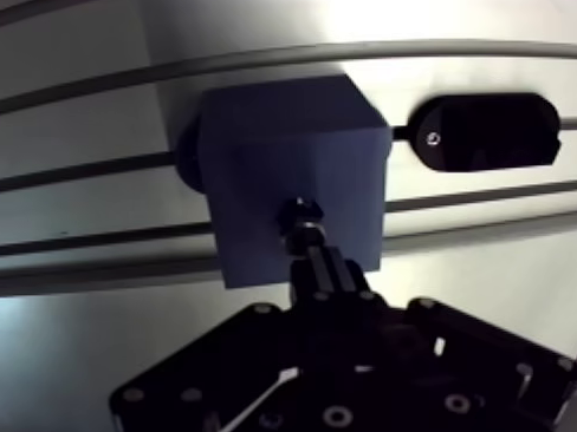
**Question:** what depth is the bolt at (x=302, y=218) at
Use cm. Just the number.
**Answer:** 18.0

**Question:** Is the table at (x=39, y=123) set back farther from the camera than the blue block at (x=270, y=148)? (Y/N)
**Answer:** Y

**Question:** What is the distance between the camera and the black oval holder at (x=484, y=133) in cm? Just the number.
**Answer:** 22.6

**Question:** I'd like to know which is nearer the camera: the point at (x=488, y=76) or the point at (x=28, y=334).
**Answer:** point at (x=488, y=76)

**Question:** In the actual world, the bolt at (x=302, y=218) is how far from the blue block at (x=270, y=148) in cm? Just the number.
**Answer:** 3.1

